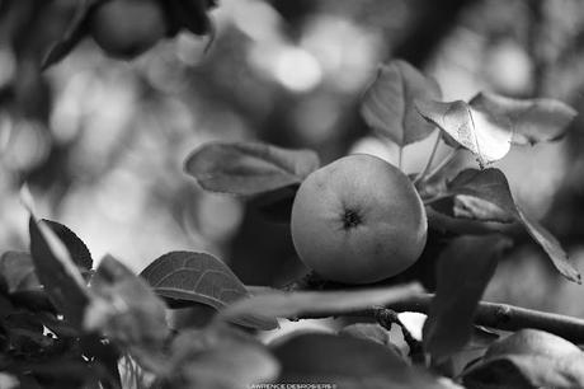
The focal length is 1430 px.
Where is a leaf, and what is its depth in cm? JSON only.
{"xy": [315, 301], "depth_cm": 49.5}
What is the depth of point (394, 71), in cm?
77.3
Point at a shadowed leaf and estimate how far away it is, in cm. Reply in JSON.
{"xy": [199, 282], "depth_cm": 62.8}
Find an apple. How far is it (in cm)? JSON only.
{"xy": [358, 220], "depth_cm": 67.2}
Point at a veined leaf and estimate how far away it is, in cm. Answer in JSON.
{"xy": [249, 167], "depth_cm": 75.0}
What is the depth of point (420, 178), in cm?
73.8
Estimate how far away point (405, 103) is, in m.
0.755
